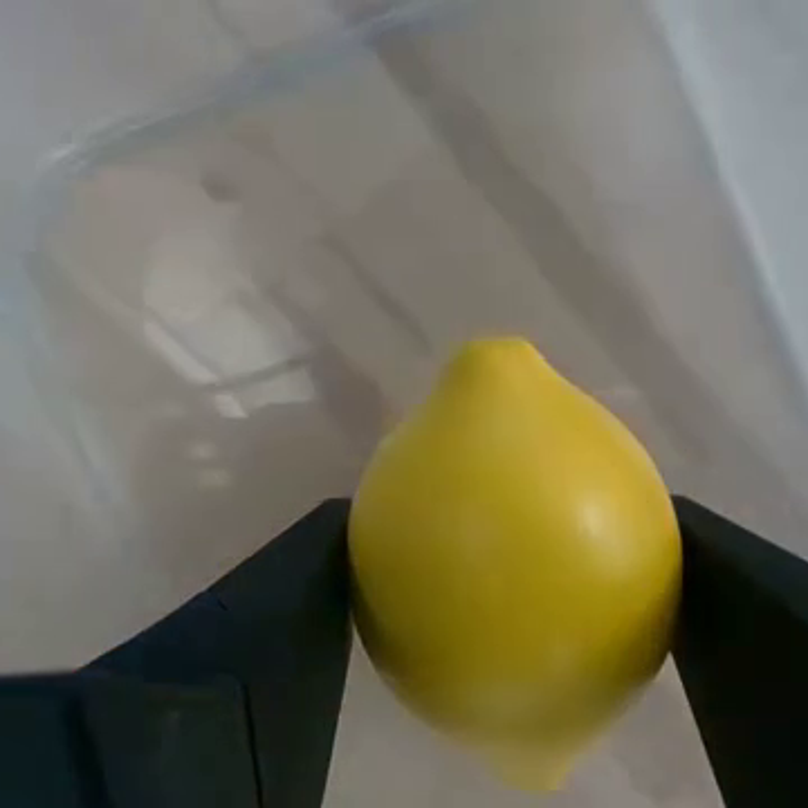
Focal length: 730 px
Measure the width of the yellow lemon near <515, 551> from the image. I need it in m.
0.043
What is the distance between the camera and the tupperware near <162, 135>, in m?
0.121
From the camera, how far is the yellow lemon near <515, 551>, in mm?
79
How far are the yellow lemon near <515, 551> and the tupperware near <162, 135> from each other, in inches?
3.6
